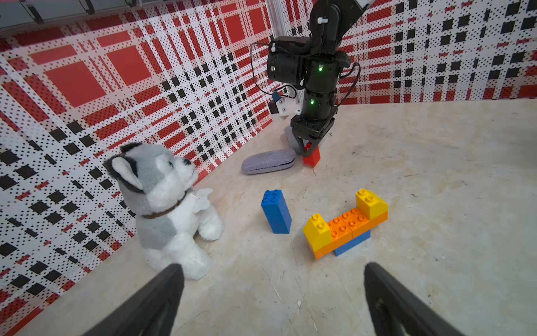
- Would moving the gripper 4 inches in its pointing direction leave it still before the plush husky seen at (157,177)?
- yes
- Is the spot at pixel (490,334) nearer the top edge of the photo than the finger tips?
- no
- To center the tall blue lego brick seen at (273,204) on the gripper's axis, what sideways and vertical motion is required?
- right: 0.1 inches, down: 4.4 inches
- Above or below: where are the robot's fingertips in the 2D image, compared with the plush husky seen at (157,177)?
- below
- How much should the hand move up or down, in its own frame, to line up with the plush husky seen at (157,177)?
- down: 2.3 inches
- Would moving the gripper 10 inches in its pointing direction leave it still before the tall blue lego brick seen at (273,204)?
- no
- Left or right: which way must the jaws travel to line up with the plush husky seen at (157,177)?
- left
